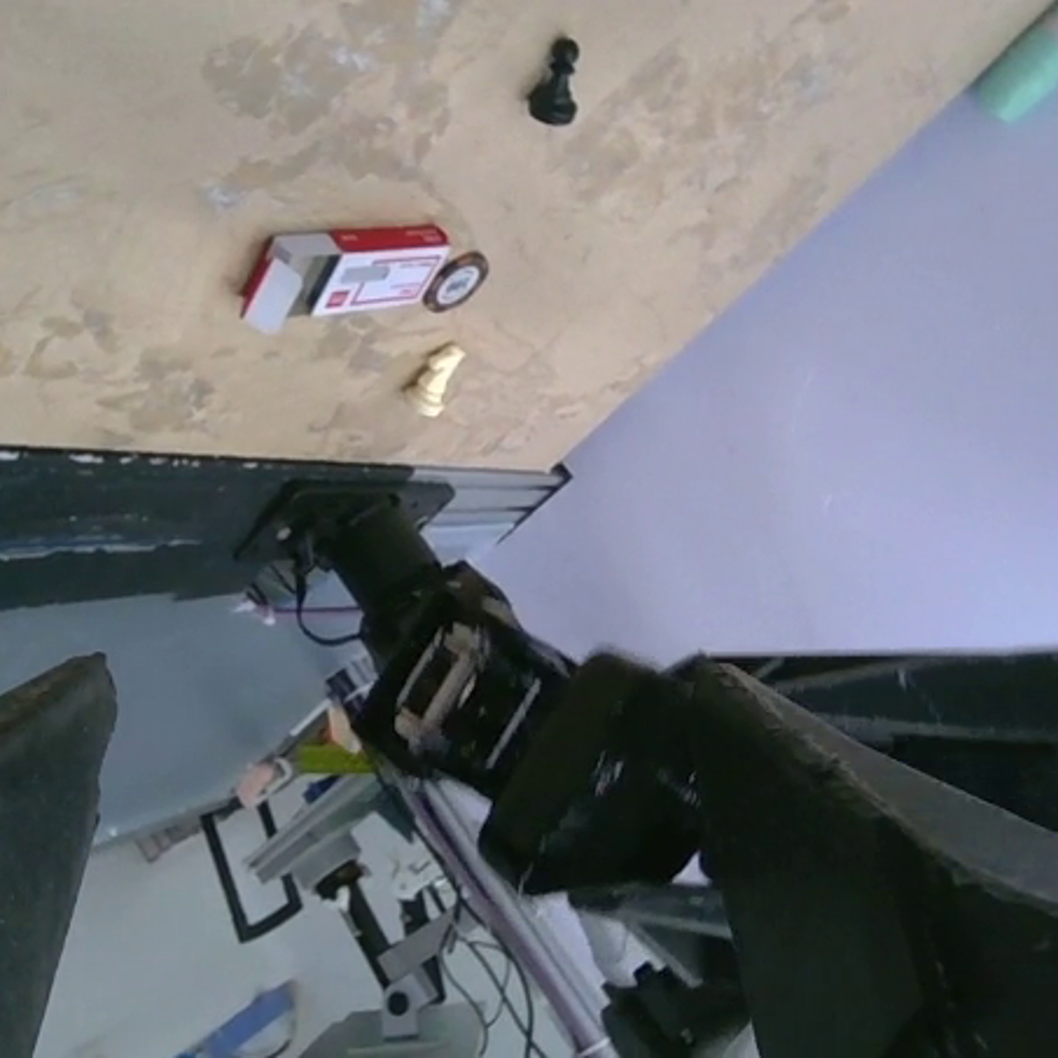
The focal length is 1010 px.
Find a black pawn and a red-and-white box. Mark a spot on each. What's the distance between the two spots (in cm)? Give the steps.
Black pawn: pixel (552, 106), depth ≈ 42.5 cm
Red-and-white box: pixel (346, 269), depth ≈ 43.2 cm
Difference in the image plane ≈ 11.1 cm
Depth difference = 43.2 - 42.5 = 0.7 cm
Total distance = √(difference in the image plane² + depth difference²) = √(11.1² + 0.7²) = 11.1 cm
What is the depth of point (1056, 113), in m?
0.751
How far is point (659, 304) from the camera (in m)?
0.736
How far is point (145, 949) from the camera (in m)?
2.856
